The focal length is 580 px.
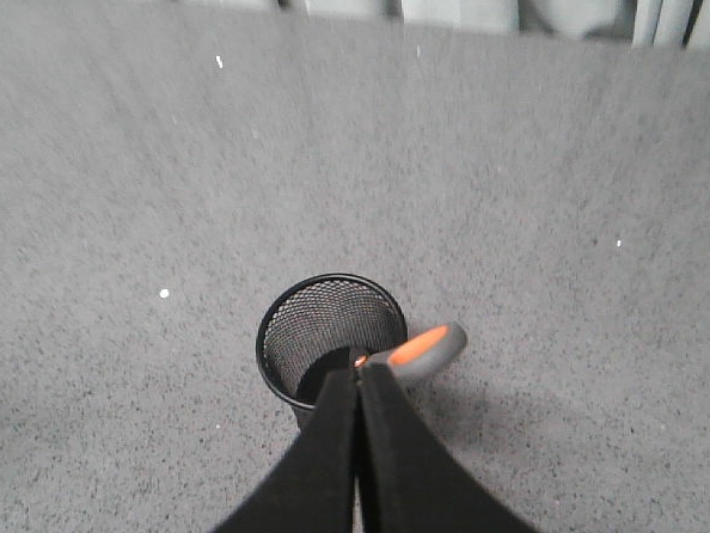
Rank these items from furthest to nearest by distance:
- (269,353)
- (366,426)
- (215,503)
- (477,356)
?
(477,356) → (215,503) → (269,353) → (366,426)

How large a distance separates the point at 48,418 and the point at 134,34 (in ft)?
1.615

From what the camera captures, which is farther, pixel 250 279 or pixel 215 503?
pixel 250 279

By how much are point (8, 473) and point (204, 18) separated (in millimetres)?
548

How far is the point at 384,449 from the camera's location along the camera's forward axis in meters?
0.083

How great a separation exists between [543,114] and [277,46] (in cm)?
31.4

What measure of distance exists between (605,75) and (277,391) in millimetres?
462

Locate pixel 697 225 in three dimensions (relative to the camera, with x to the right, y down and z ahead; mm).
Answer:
(271, -33, 465)

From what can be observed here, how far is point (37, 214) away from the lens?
56.7 cm

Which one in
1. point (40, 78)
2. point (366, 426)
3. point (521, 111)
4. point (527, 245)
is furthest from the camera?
point (40, 78)

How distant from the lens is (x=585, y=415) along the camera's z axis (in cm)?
39.2

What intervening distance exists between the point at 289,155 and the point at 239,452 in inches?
11.34

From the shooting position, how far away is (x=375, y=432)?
8.8 cm

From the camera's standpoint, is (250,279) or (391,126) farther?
(391,126)

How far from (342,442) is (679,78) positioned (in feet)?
1.985

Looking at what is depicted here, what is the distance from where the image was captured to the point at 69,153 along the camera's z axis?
61.3cm

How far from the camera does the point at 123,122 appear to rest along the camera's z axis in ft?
2.075

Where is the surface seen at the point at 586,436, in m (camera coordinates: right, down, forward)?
(0.150, 0.110, 0.383)

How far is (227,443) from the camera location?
0.412m

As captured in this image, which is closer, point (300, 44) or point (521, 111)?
point (521, 111)

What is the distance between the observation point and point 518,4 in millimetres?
637

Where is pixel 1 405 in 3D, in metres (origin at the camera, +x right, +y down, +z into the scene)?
(-0.268, 0.105, 0.453)

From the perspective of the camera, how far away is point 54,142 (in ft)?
2.054
